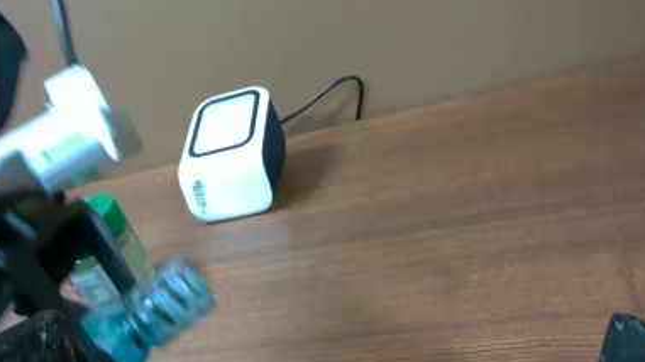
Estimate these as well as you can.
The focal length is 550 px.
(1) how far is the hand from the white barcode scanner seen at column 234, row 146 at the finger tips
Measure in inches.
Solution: 17.3
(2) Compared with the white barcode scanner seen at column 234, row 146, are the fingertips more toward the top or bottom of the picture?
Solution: bottom
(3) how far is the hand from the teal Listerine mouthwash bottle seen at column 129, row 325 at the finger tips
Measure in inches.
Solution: 6.7
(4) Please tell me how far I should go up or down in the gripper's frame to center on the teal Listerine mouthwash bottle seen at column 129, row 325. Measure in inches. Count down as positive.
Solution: 3.9
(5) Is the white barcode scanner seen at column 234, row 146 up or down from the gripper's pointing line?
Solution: down
